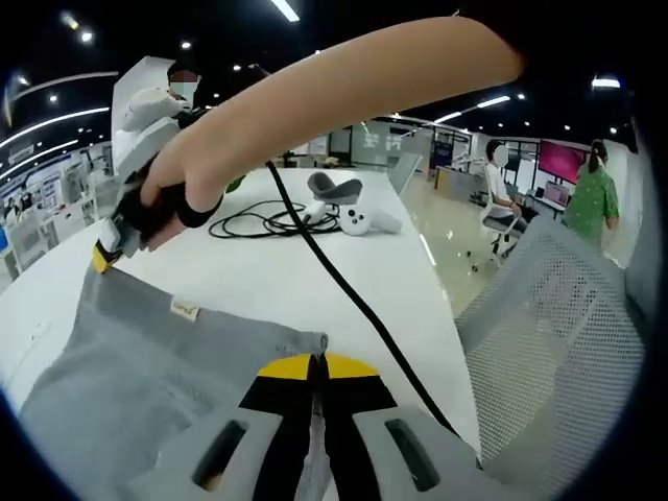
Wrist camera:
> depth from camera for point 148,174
0.128 m.
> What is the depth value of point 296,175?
1.175 m.
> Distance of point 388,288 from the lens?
0.300 m.
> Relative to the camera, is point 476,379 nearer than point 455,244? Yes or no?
Yes.
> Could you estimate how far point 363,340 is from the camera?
0.218 m.
